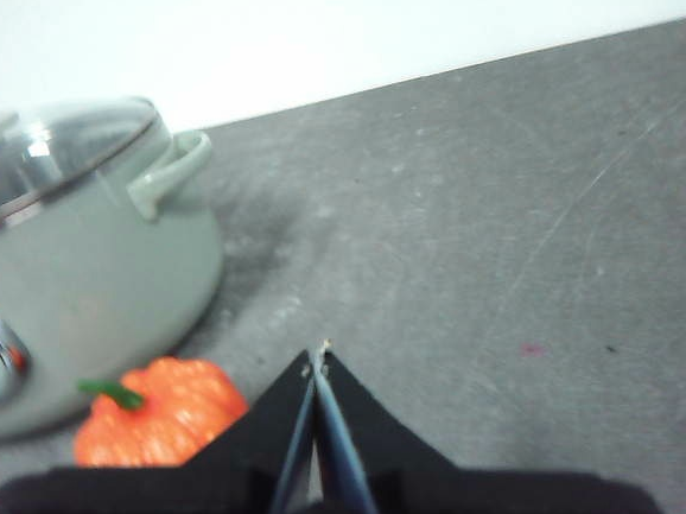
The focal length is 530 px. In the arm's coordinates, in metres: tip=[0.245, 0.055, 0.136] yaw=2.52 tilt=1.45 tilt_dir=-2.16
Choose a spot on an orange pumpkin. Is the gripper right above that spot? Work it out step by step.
Orange pumpkin: pixel (170, 407)
Going straight down, the gripper lands: below the image
Gap right in the image ≈ -0.088 m
Gap up in the image ≈ 0.081 m
Image right, in the arm's axes = (cos(yaw), sin(yaw)) = (cos(2.52), sin(2.52)) = (-0.813, 0.582)
Image up, in the arm's axes = (-sin(yaw), cos(yaw)) = (-0.582, -0.813)
Move = gap right × image right + gap up × image up = -0.088 × (-0.813, 0.582) + 0.081 × (-0.582, -0.813) = (0.024, -0.117) m
Goal = tip + move = (0.245, 0.055) + (0.024, -0.117) = (0.269, -0.062) m
Distance to move = √(0.024² + (-0.117)²) = 0.119 m
Lined up (within 0.02 m)? 0.119 ≥ 0.02, so no
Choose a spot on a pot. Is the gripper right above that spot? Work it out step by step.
Pot: pixel (75, 241)
Going straight down, the gripper lands: below the image
Gap right in the image ≈ -0.136 m
Gap up in the image ≈ 0.155 m
Image right, in the arm's axes = (cos(yaw), sin(yaw)) = (cos(2.52), sin(2.52)) = (-0.813, 0.582)
Image up, in the arm's axes = (-sin(yaw), cos(yaw)) = (-0.582, -0.813)
Move = gap right × image right + gap up × image up = -0.136 × (-0.813, 0.582) + 0.155 × (-0.582, -0.813) = (0.020, -0.205) m
Goal = tip + move = (0.245, 0.055) + (0.020, -0.205) = (0.265, -0.150) m
Distance to move = √(0.020² + (-0.205)²) = 0.206 m
Lined up (within 0.02 m)? 0.206 ≥ 0.02, so no
